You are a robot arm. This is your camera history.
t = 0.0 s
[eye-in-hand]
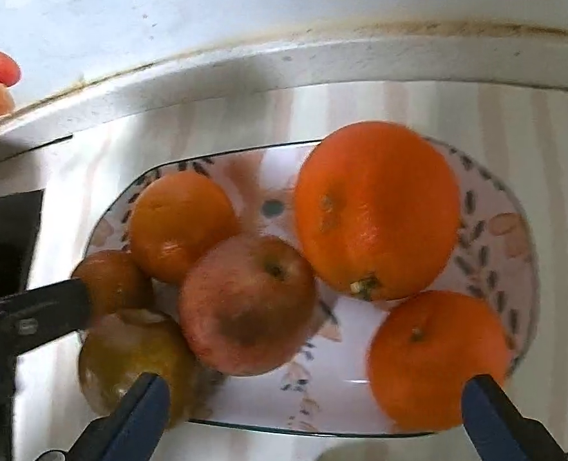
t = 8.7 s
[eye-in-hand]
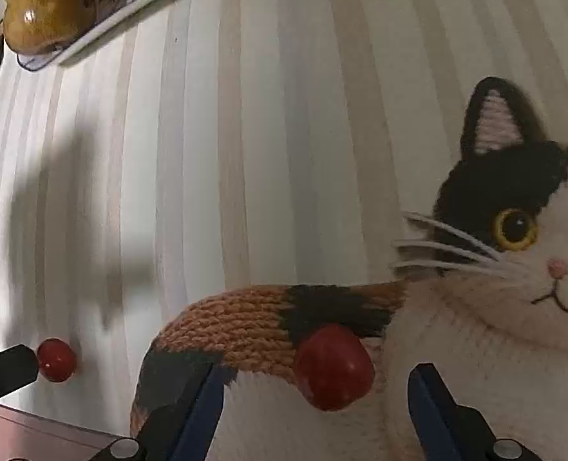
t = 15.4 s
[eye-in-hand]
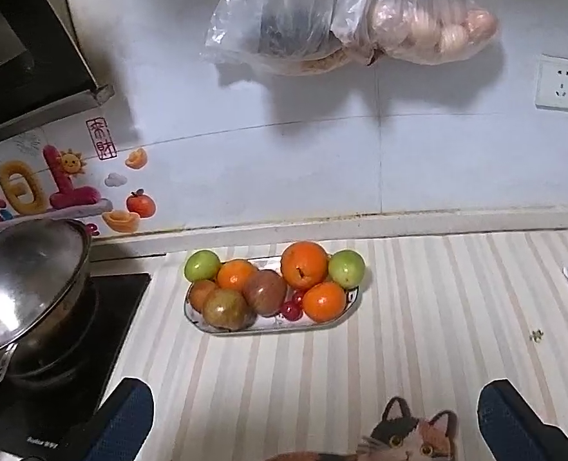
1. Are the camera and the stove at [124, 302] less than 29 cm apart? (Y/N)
N
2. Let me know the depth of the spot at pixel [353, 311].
It's roughly 59.5 cm from the lens.
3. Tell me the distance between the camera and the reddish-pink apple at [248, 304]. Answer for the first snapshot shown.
I'd estimate 16.8 cm.
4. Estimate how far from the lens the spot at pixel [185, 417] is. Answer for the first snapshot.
I'd estimate 17.9 cm.
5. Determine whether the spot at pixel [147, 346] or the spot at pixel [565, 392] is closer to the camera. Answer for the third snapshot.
The spot at pixel [565, 392] is nearer.
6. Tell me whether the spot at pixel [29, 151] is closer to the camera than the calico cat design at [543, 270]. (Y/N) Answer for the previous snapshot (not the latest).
N
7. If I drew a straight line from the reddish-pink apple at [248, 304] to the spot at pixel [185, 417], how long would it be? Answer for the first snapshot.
Roughly 7.0 cm.
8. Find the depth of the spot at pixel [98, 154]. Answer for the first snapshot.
About 32.8 cm from the camera.
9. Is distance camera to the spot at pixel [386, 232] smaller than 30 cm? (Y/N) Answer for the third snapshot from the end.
Y
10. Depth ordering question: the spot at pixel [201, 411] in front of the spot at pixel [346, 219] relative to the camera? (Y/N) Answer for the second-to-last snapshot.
Y
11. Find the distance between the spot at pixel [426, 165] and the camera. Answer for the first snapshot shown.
The depth is 15.3 cm.
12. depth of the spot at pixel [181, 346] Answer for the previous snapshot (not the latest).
18.1 cm, roughly.
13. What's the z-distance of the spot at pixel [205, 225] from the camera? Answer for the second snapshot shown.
It's 18.5 cm away.
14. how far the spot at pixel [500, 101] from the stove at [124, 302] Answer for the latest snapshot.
Roughly 73.8 cm in a straight line.
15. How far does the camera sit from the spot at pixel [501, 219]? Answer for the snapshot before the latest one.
That's 13.4 cm.
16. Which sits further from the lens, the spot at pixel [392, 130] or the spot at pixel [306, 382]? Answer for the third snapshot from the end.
The spot at pixel [306, 382] is the more distant one.
